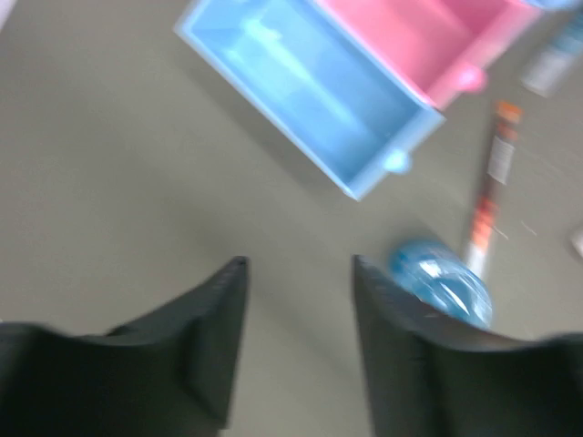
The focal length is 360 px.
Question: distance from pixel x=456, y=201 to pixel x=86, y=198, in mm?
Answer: Approx. 353 mm.

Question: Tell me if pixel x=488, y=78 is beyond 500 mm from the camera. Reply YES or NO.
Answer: NO.

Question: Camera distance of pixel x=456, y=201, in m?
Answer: Approx. 0.295 m.

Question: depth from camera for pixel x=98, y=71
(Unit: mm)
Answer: Approx. 332 mm.

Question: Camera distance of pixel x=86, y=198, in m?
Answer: Approx. 0.359 m.

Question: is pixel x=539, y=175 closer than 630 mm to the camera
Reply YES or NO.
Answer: YES.

